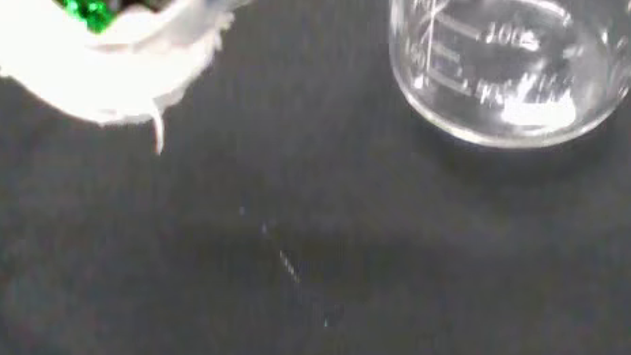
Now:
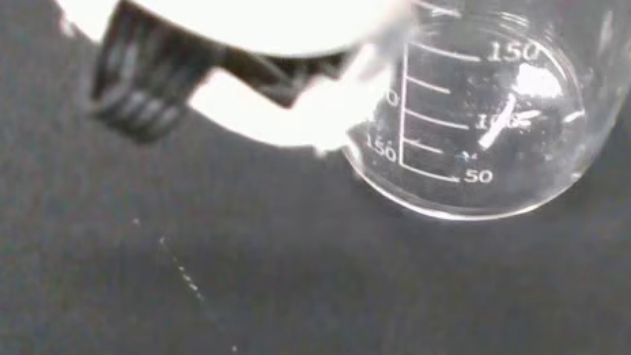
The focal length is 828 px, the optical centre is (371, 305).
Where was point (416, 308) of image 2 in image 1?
[482, 293]
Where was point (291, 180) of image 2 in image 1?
[375, 176]
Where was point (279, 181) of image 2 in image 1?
[364, 177]
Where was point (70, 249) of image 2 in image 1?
[186, 234]
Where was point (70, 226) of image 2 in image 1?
[185, 214]
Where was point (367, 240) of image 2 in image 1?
[441, 231]
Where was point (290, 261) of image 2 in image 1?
[373, 249]
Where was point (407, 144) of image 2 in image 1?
moved
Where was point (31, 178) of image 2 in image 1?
[153, 171]
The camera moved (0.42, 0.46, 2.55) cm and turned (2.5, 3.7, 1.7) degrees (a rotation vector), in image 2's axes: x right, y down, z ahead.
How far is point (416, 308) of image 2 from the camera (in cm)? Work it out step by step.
Same point in image 1: (482, 293)
Lens distortion: small
With the camera's turn undone = (482, 293) rotated by (-2.5, -3.7, -1.7) degrees = (428, 327)
Parallax in y = 327 - 308 = 19 px
Pixels from centre = 327 - 305 = 22 px
Depth = (focal length * move down - pixels from centre * move ahead) / parallax = (828 * 0.46 - 22 * 2.55) / 19 = (380.88 - 56.1) / 19 = 324.78 / 19 = 17.1 cm
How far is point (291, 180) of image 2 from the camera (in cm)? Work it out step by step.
Same point in image 1: (375, 176)
Lens distortion: small
With the camera's turn undone = (375, 176) rotated by (-2.5, -3.7, -1.7) degrees = (318, 213)
Parallax in y = 213 - 180 = 33 px
Pixels from centre = 213 - 305 = -92 px
Depth = (focal length * move down - pixels from centre * move ahead) / parallax = (828 * 0.46 - (-92) * 2.55) / 33 = (380.88 - (-234.6)) / 33 = 615.48 / 33 = 18.7 cm
